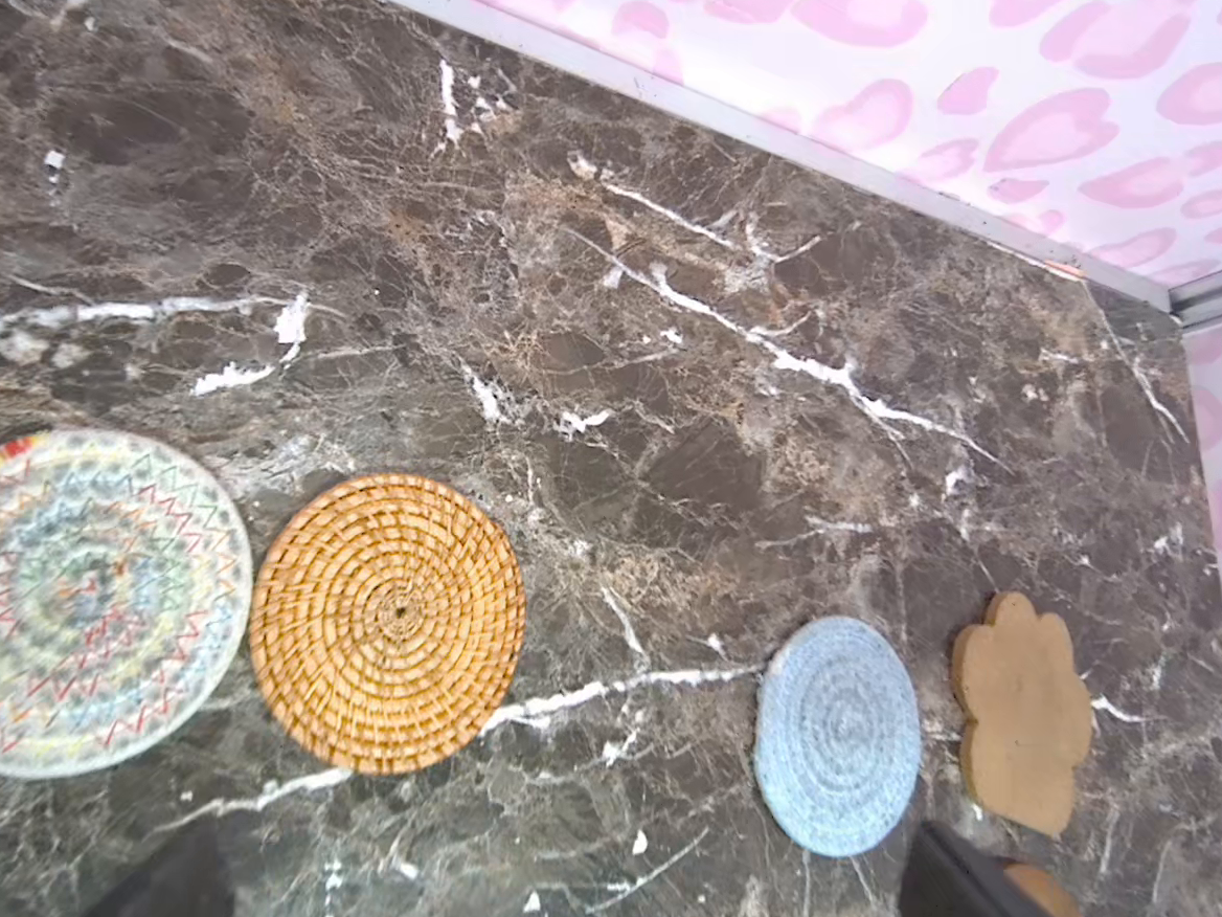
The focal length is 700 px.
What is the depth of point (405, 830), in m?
0.27
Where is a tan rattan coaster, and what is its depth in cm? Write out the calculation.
Pixel: (386, 609)
Opposite edges: (251, 623), (524, 623)
Size in the image = 524 - 251 = 273 px
Physical size: about 10.5 cm
Distance from the camera = focal length * physical size / size in the image = 700 * 10.5 / 273 = 26.9 cm
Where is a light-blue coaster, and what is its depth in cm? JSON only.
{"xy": [839, 706], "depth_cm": 35.4}
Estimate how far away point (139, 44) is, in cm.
28.0
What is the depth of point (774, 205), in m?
0.41
